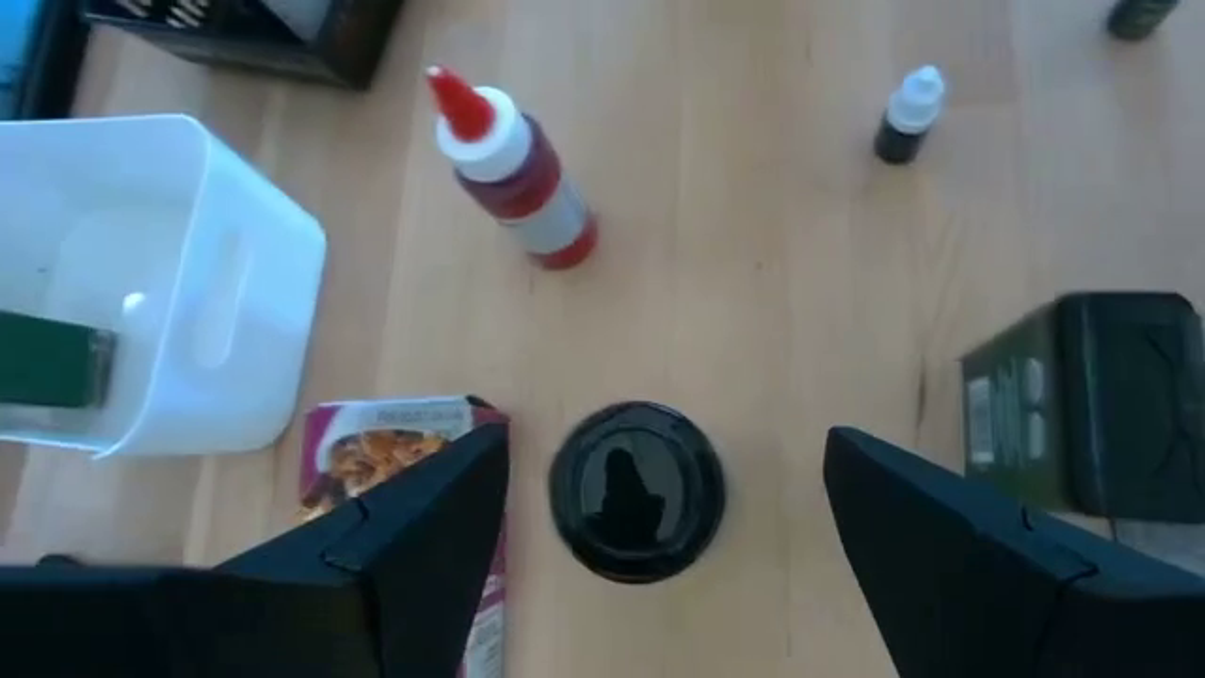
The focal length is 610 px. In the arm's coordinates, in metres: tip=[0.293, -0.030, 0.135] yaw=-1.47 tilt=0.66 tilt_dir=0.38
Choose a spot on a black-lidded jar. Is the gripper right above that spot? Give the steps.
Black-lidded jar: pixel (637, 492)
Going straight down, the gripper lands at: (685, 469)
Offset right in the image ≈ -0.012 m
Offset up in the image ≈ -0.006 m
Image right, in the arm's axes = (cos(yaw), sin(yaw)) = (cos(-1.47), sin(-1.47)) = (0.101, -0.995)
Image up, in the arm's axes = (-sin(yaw), cos(yaw)) = (0.995, 0.101)
Move = offset right * image right + offset up * image up = -0.012 * (0.101, -0.995) + (-0.006) * (0.995, 0.101) = (-0.007, 0.011) m
Target = tip + move = (0.293, -0.030) + (-0.007, 0.011) = (0.286, -0.019) m
Distance to move = sqrt((-0.007)^2 + 0.011^2) = 0.013 m
Lined up (within 0.02 m)? 0.013 < 0.02, so yes
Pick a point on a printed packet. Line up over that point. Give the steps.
Printed packet: pixel (386, 452)
Going straight down, the gripper lands at: (685, 469)
Offset right in the image ≈ -0.121 m
Offset up in the image ≈ 0.012 m
Image right, in the arm's axes = (cos(yaw), sin(yaw)) = (cos(-1.47), sin(-1.47)) = (0.101, -0.995)
Image up, in the arm's axes = (-sin(yaw), cos(yaw)) = (0.995, 0.101)
Move = offset right * image right + offset up * image up = -0.121 * (0.101, -0.995) + 0.012 * (0.995, 0.101) = (0.000, 0.122) m
Target = tip + move = (0.293, -0.030) + (0.000, 0.122) = (0.293, 0.092) m
Distance to move = sqrt(0.000^2 + 0.122^2) = 0.122 m
Already lined up (within 0.02 m)? 0.122 >= 0.02, so no
